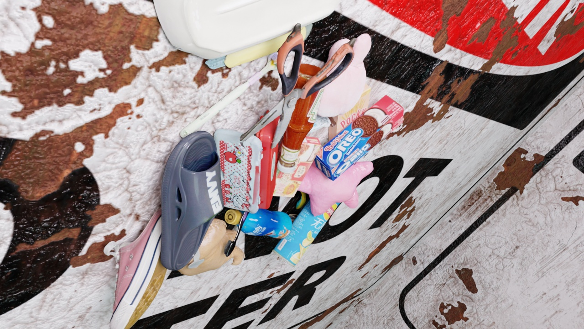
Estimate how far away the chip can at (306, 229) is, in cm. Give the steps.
Edges: (338, 203), (293, 266)
Actual size parallel to the image plane: about 19.4 cm
Size in the image = sqrt((338 - 293)^2 + (266 - 203)^2) = 77 px
Focal length: about 420 px
Depth = focal length * actual size / size in the image = 420 * 19.4 / 77 = 105.8 cm
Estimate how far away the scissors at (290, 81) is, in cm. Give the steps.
Edges: (240, 140), (355, 38)
Actual size parallel to the image plane: about 22.5 cm
Size in the image = sqrt((355 - 240)^2 + (140 - 38)^2) = 154 px
Depth = focal length * actual size / size in the image = 420 * 22.5 / 154 = 61.4 cm
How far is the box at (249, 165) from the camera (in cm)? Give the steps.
Edges: (268, 123), (268, 208)
Actual size parallel to the image plane: about 15.2 cm
Size in the image = 208 - 123 = 85 px
Depth = focal length * actual size / size in the image = 420 * 15.2 / 85 = 75.1 cm
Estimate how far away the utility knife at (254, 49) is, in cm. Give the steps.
Edges: (208, 67), (310, 32)
Actual size parallel to the image plane: about 15.2 cm
Size in the image = sqrt((310 - 208)^2 + (67 - 32)^2) = 108 px
Depth = focal length * actual size / size in the image = 420 * 15.2 / 108 = 59.1 cm
